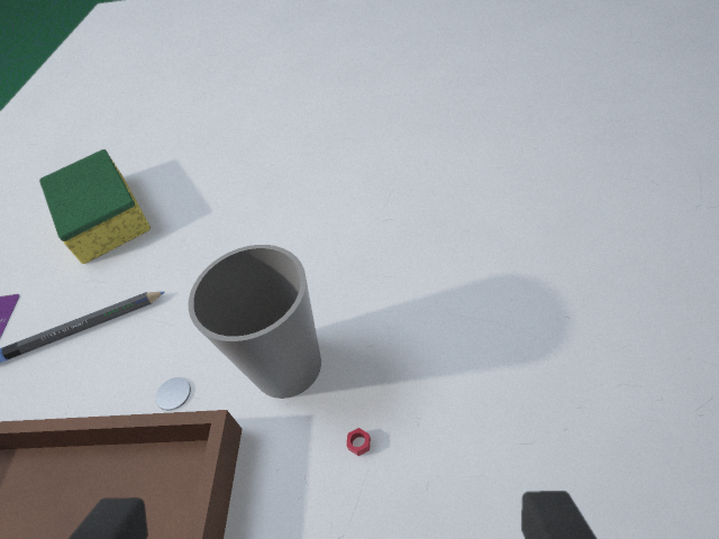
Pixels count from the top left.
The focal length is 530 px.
Quick one: depth of the coin located at (173, 393)? Tell me briefly. Answer: Around 35.1 centimetres.
Depth reading at the pencil located at (78, 325)? Tell me briefly. Answer: About 39.4 centimetres from the camera.
i need the depth for the sponge located at (92, 207)
Tell me briefly. Answer: 44.0 centimetres or so.
Are the camera and point (54, 425) less than 76 centimetres apart? Return a boolean. Answer: True
Quick sanity check: point (275, 492) more than 40 centimetres out from the camera? Return a boolean. Answer: False
Next, the distance between the sponge located at (92, 207) and the cup located at (251, 307). Tell me briefly. Answer: Around 20.1 centimetres.
Looking at this photo, what's the depth of the cup located at (251, 307)? Tell me briefly. Answer: It's roughly 33.5 centimetres from the lens.
The nut located at (353, 437) and point (522, 46): how much farther off is the second one? Tell me briefly. Answer: I'd say 25.0 centimetres.
